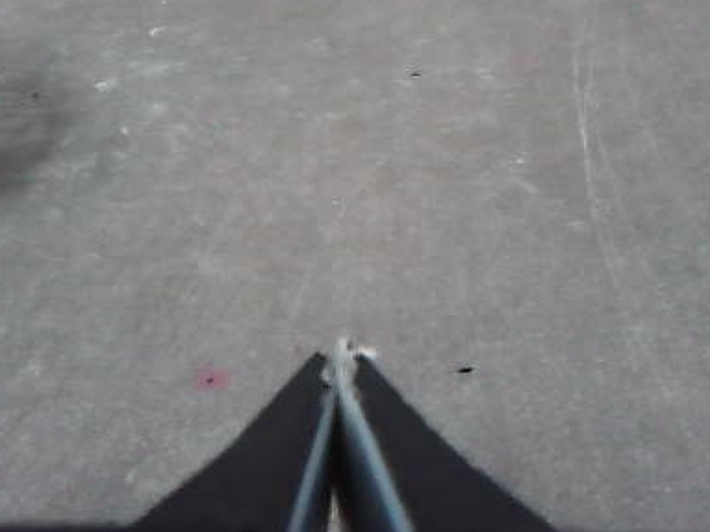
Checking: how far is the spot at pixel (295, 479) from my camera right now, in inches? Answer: Maybe 3.5 in.
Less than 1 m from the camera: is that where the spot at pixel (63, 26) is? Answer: yes
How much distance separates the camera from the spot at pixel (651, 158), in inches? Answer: I'd say 15.8 in.
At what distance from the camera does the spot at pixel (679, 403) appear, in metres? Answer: Approximately 0.280 m.
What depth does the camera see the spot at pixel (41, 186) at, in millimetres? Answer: 407 mm or so.
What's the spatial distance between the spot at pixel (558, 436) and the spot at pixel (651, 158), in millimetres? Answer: I get 184 mm.
